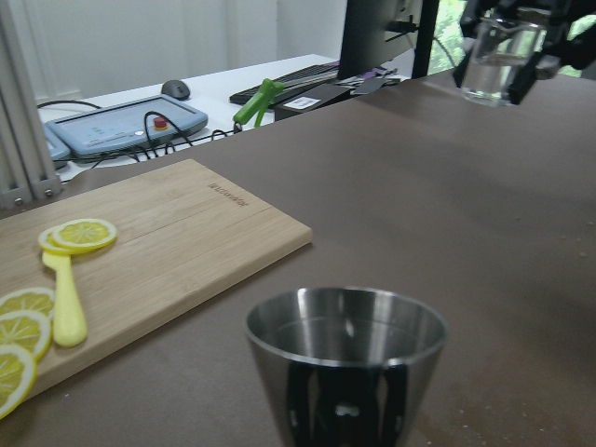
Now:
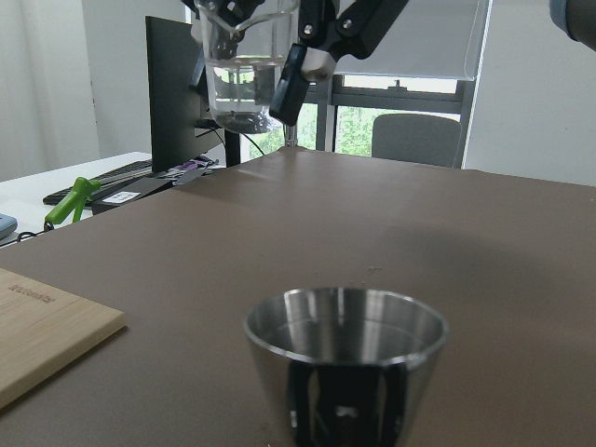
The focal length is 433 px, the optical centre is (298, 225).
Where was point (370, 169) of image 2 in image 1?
[590, 95]
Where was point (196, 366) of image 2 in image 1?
hidden
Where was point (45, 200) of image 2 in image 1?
[231, 99]
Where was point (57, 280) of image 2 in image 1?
[247, 184]
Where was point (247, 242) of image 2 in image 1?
[435, 169]
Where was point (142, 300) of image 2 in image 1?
[326, 217]
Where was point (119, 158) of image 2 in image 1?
[297, 61]
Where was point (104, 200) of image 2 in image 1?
[285, 105]
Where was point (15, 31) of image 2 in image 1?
out of view
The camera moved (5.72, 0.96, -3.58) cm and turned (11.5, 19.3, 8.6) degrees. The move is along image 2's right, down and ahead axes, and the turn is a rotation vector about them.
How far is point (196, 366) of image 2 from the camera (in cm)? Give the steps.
Match in image 1: hidden, so can't triangulate
Depth ≈ 41.5 cm
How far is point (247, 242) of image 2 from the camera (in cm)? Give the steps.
Match in image 1: (435, 169)
Lens distortion: small
Corrected for the turn = (435, 169) rotated by (-11.5, -19.3, -8.6) degrees = (282, 249)
Shift in x = 282 − 247 = 35 px
Pixels from centre = 282 − 298 = -16 px
Depth = (focal length × move right − pixels from centre × move ahead) / shift = (433 × 5.72 − (-16) × (-3.58)) / 35 = (2476.76 − 57.28) / 35 = 2419.48 / 35 = 69.1 cm
